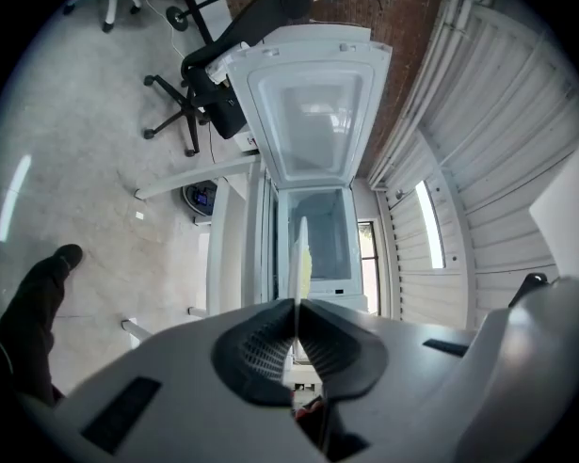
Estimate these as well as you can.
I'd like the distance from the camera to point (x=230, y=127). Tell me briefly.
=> Looks like 62.3 cm.
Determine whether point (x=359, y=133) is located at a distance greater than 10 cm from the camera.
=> Yep.
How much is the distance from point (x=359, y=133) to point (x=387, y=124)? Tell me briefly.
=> Approximately 238.7 cm.
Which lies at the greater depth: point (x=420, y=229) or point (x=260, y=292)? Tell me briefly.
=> Point (x=420, y=229), I'd say.
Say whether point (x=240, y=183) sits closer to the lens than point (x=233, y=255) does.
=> Nope.
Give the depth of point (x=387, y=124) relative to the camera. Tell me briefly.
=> About 154.4 cm from the camera.
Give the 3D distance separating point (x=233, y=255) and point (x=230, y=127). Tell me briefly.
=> roughly 67.0 cm
